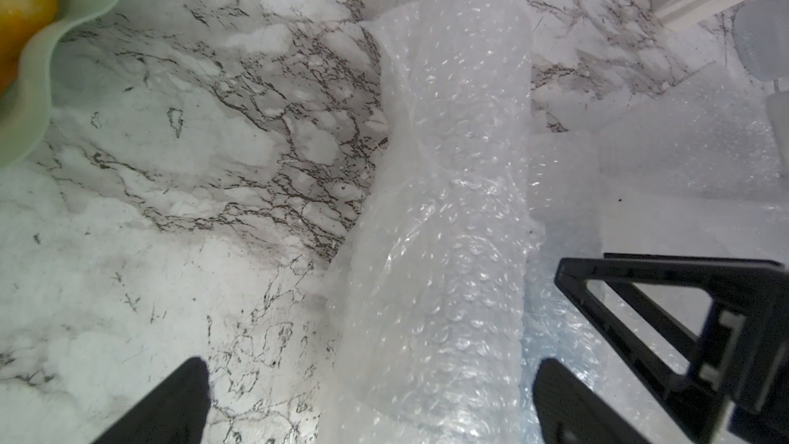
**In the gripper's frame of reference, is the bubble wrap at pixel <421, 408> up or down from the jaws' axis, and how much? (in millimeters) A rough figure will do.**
down by 49 millimetres

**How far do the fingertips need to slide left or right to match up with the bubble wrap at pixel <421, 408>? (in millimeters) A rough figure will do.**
right by 22 millimetres

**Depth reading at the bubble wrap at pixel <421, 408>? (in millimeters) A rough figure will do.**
around 136 millimetres

